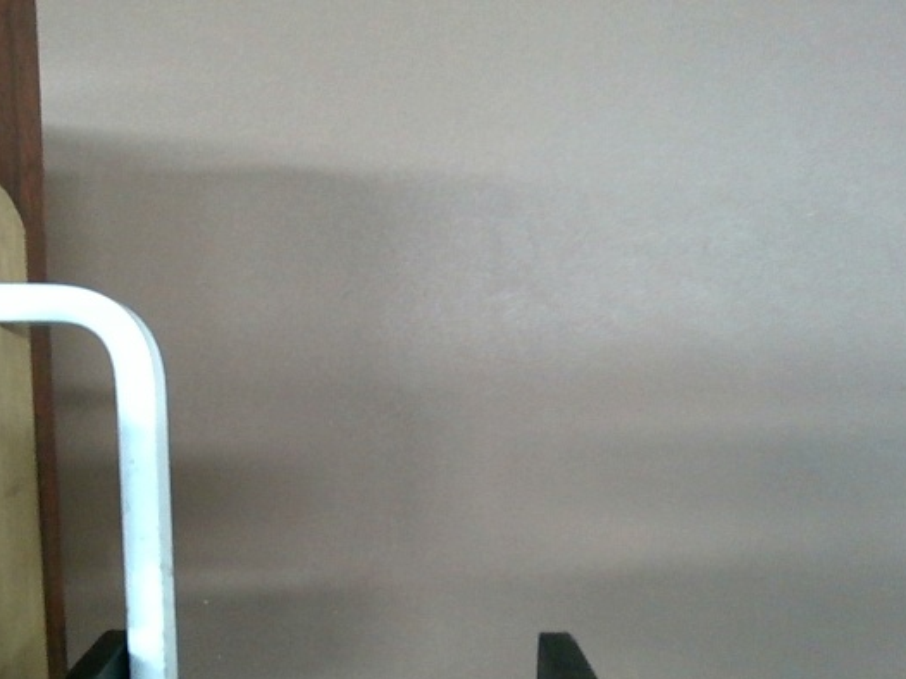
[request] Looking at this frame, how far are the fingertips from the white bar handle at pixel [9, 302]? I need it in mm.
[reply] 113 mm.
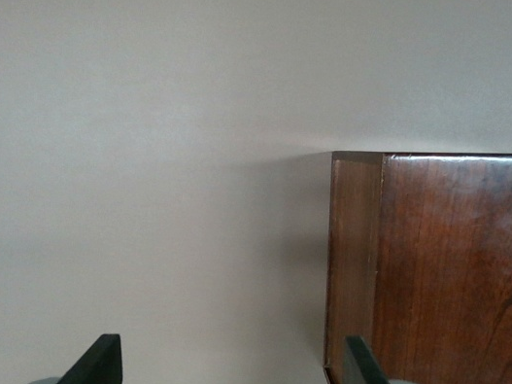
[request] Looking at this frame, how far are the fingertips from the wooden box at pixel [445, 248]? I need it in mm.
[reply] 273 mm.
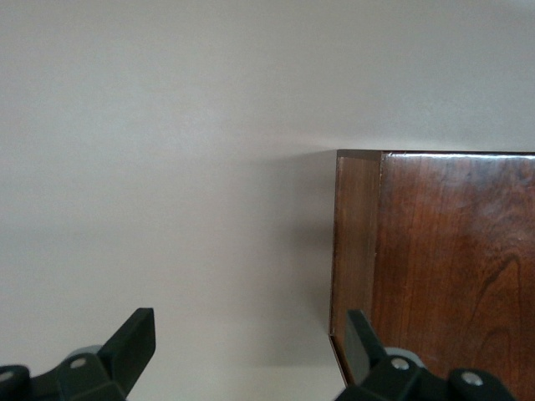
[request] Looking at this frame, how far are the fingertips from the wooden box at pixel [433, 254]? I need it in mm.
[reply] 274 mm.
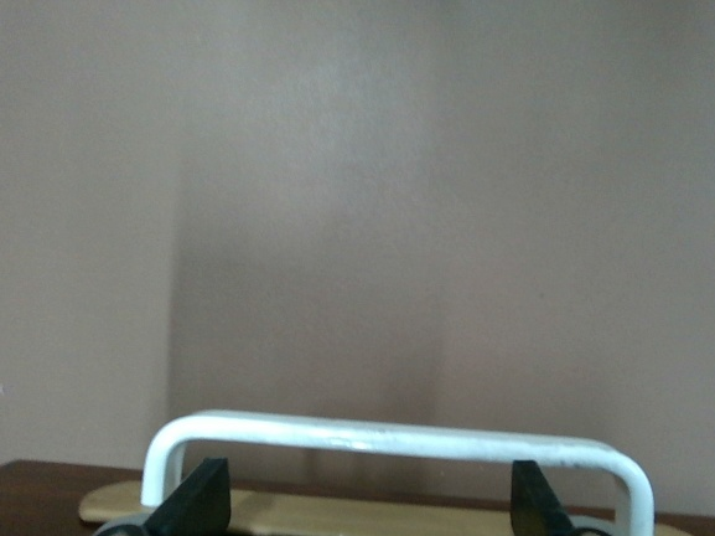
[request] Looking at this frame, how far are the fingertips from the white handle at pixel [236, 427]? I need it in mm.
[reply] 49 mm.
